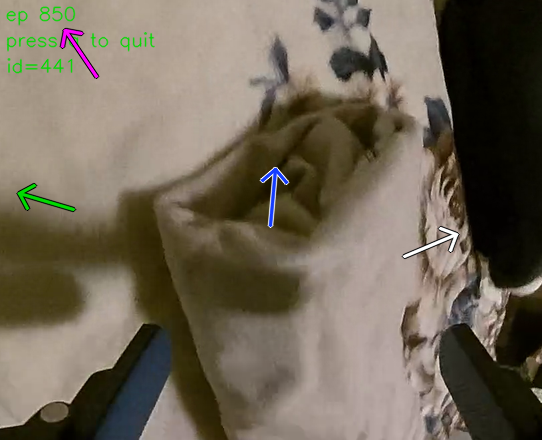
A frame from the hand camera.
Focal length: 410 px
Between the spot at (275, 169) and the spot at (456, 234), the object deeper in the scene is the spot at (456, 234).
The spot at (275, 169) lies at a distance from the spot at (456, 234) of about 25.9 cm.
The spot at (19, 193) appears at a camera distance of 10.9 cm.
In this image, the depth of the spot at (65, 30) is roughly 10.8 cm.
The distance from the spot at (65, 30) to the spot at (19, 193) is 5.3 cm.
